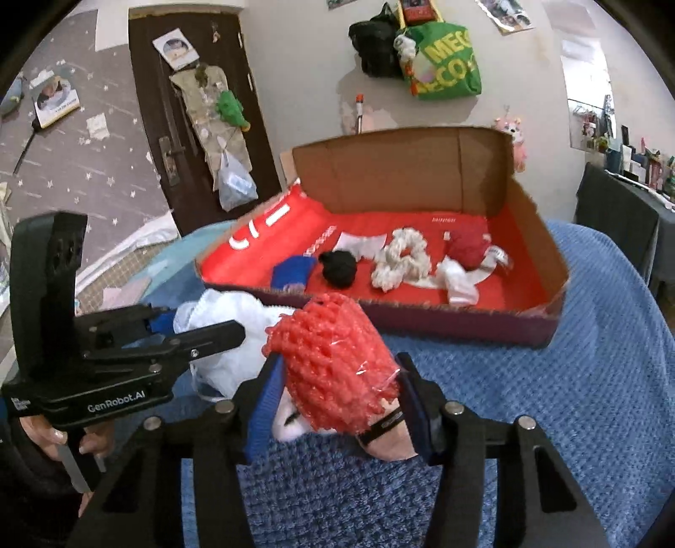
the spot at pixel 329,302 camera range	11.6 centimetres
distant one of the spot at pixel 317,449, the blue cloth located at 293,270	the blue cloth located at 293,270
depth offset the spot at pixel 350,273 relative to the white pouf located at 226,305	8.5 centimetres
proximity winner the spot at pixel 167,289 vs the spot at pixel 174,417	the spot at pixel 174,417
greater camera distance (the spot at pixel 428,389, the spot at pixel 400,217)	the spot at pixel 400,217
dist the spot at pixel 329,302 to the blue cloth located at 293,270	18.4 centimetres
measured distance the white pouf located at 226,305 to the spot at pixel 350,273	12.6 centimetres
